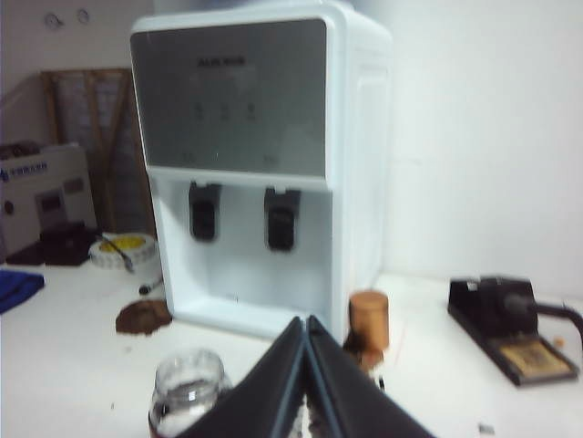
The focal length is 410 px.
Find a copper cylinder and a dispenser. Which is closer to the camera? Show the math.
Copper cylinder: pixel (369, 319), depth ≈ 49.1 cm
Dispenser: pixel (256, 137), depth ≈ 43.2 cm
Compare the depths: 43.2 < 49.1
Answer: dispenser
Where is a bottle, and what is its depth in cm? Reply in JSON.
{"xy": [187, 393], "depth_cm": 27.6}
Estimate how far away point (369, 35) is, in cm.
46.5
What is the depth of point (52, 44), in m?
2.203
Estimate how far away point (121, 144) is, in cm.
210.6
